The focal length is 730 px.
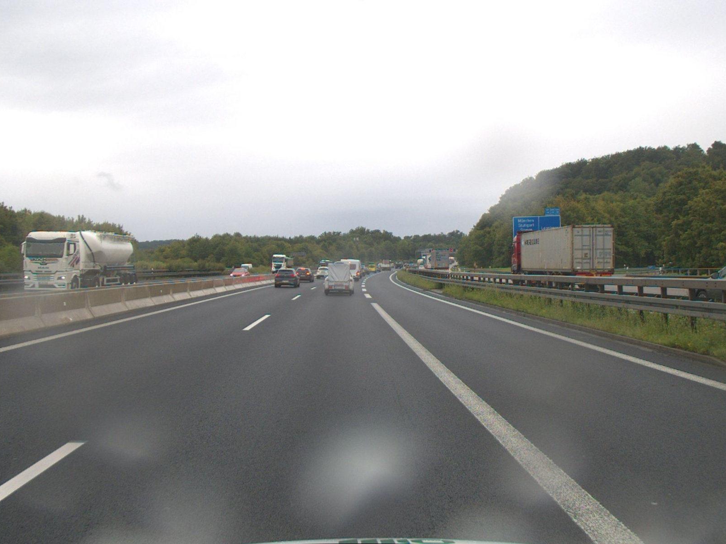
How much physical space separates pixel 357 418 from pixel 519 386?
3150 millimetres

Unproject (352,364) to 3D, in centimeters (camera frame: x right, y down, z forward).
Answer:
(-18, 145, 1200)

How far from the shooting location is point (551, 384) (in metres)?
9.91

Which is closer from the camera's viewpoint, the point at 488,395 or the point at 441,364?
the point at 488,395

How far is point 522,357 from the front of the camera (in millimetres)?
12868

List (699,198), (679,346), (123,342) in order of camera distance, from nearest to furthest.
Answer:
1. (679,346)
2. (123,342)
3. (699,198)

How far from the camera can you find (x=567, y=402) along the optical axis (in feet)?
28.2

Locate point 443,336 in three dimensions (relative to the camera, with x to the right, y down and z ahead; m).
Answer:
(1.87, 1.43, 17.04)

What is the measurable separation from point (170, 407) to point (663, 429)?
512 centimetres

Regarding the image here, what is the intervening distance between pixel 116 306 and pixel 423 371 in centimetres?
1553

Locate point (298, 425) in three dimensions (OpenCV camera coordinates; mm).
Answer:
(-633, 1441, 7225)

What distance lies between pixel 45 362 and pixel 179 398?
448 cm

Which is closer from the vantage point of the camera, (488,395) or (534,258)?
(488,395)

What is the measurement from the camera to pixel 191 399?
340 inches

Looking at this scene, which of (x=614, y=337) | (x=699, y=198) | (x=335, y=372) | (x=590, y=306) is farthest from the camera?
(x=699, y=198)

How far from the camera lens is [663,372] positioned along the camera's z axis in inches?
440

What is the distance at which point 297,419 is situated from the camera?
7515mm

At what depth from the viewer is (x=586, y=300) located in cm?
2148

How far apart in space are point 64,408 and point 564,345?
33.5 ft

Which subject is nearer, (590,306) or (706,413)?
(706,413)

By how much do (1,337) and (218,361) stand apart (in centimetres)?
615

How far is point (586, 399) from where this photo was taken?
8.84 metres

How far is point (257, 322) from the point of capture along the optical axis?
68.5 ft
